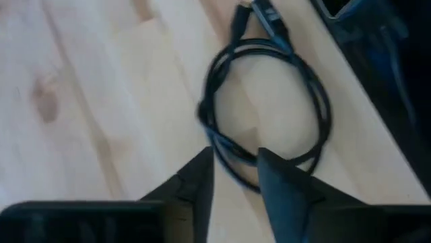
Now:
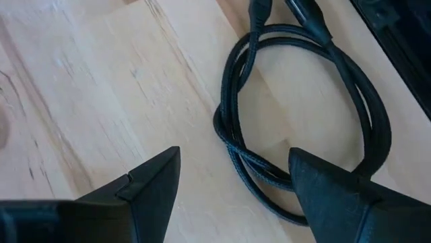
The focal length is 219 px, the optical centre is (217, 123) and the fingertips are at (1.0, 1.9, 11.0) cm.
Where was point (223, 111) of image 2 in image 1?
[204, 104]
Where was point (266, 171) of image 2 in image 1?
[234, 150]
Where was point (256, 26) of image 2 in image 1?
[234, 40]
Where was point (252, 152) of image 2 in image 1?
[225, 136]
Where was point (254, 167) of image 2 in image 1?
[225, 146]
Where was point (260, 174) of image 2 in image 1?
[230, 151]
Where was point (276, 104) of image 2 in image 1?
[248, 100]
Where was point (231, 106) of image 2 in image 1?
[211, 101]
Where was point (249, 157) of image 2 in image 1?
[222, 139]
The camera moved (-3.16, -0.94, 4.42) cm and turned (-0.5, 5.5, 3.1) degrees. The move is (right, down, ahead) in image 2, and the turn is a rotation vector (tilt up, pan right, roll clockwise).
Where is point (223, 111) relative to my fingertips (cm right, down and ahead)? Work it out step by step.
Match in image 1: (204, 104)
Lens distortion: small
Corrected for the turn = (204, 104) rotated by (0.5, -5.5, -3.1) degrees = (182, 103)
Parallax in x = 182 - 223 = -41 px
Pixels from centre = 182 - 217 = -35 px
Depth = (focal length * move right - pixels from centre * move ahead) / parallax = (219 * (-3.16) - (-35) * 4.42) / (-41) = (-692.04 - (-154.7)) / (-41) = -537.34 / (-41) = 13.1 cm
Right of the camera = (x - centre x) * depth / focal length = (223 - 217) * 13.1 / 219 = 0.4 cm
Down from the camera = (y - centre y) * depth / focal length = (111 - 123) * 13.1 / 219 = -0.7 cm
From the fingertips = (right, down, depth) - fingertips = (0.4, -0.7, 13.1) - (1.0, 1.9, 11.0) = (-0.6, -2.6, 2.1) cm
Would the fingertips close on that exact spot? no
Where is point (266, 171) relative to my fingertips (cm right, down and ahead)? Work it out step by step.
Match in image 1: (234, 150)
Lens distortion: small
Corrected for the turn = (234, 150) rotated by (0.5, -5.5, -3.1) degrees = (214, 148)
Parallax in x = 214 - 266 = -52 px
Pixels from centre = 214 - 217 = -3 px
Depth = (focal length * move right - pixels from centre * move ahead) / parallax = (219 * (-3.16) - (-3) * 4.42) / (-52) = (-692.04 - (-13.26)) / (-52) = -678.78 / (-52) = 13.1 cm
Right of the camera = (x - centre x) * depth / focal length = (266 - 217) * 13.1 / 219 = 2.9 cm
Down from the camera = (y - centre y) * depth / focal length = (171 - 123) * 13.1 / 219 = 2.9 cm
From the fingertips = (right, down, depth) - fingertips = (2.9, 2.9, 13.1) - (1.0, 1.9, 11.0) = (1.9, 1.0, 2.1) cm
Would the fingertips close on that exact spot? no
